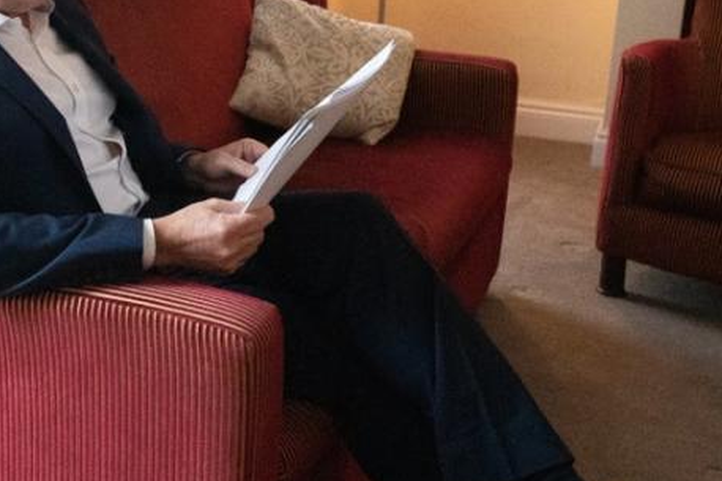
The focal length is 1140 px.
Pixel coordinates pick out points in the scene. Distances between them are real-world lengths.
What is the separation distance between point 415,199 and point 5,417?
3.46ft

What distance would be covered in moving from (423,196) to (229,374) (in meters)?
1.08

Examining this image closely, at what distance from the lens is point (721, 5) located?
10.2 ft

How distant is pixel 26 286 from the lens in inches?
50.7

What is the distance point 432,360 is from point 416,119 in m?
1.30

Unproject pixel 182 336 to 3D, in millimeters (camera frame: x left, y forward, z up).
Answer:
(197, 1253, -106)

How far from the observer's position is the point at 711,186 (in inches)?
105

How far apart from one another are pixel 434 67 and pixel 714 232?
75cm

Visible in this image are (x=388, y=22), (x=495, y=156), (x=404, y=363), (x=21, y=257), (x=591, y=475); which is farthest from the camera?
(x=388, y=22)

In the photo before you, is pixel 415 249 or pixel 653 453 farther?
pixel 653 453

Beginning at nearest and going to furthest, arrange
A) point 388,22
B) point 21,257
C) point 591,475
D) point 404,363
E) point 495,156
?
point 21,257, point 404,363, point 591,475, point 495,156, point 388,22

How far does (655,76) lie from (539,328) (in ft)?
2.15

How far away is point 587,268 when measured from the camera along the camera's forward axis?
10.2ft

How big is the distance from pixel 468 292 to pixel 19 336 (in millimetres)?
1411

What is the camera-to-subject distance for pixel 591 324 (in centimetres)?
277

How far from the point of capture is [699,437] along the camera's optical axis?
89.6 inches

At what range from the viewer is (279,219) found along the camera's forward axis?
1635mm

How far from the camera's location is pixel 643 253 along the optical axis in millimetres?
2819

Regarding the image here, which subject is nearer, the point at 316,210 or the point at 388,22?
the point at 316,210

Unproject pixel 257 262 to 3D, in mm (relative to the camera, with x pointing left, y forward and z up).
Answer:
(152, 1671, -32)

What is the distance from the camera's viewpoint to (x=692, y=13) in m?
3.47

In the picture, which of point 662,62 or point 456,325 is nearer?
point 456,325

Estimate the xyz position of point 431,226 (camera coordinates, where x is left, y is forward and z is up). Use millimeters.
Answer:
(-130, 2157, 27)
